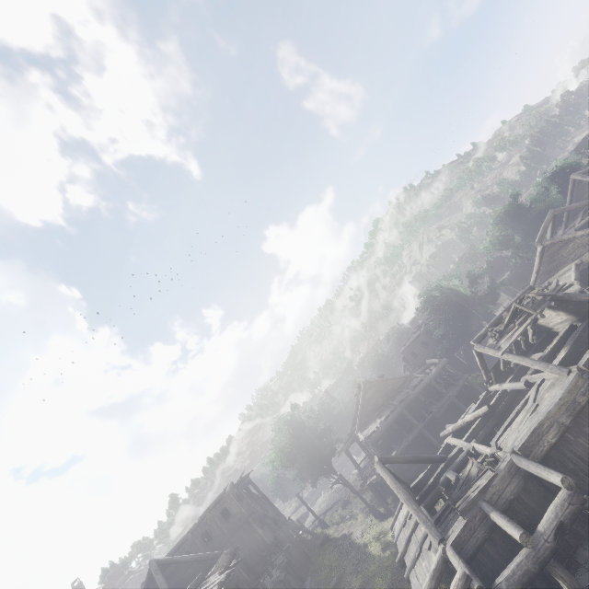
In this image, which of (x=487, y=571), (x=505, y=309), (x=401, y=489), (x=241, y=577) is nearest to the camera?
(x=487, y=571)

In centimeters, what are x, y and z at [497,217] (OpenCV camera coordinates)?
(2795, -1058, 4056)

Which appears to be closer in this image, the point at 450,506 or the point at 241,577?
the point at 450,506

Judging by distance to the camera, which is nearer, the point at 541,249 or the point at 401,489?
the point at 401,489

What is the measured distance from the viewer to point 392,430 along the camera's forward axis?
29688 mm

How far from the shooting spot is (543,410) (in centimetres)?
1291

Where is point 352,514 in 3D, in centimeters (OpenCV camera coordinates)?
(601, 2266, 3028)

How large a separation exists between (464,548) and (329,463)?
29053 mm

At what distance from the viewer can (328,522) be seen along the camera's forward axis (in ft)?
117

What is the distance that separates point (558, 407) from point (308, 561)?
27.0m

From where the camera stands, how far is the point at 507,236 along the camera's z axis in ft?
137

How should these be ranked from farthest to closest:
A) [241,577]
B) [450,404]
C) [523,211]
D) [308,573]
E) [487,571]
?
[523,211], [450,404], [308,573], [241,577], [487,571]

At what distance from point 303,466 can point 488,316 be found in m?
28.6

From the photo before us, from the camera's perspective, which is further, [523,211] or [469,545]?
[523,211]

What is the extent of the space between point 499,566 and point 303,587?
1595 cm

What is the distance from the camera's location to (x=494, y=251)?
4369 centimetres

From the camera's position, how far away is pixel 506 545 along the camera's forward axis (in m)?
11.1

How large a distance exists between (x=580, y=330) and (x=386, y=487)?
23749mm

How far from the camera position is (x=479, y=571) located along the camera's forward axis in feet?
36.3

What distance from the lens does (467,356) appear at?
38.0m

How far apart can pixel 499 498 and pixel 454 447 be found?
892 cm

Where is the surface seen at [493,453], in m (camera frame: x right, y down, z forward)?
(8.73, 6.96, 12.91)

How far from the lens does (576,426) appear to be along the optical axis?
472 inches
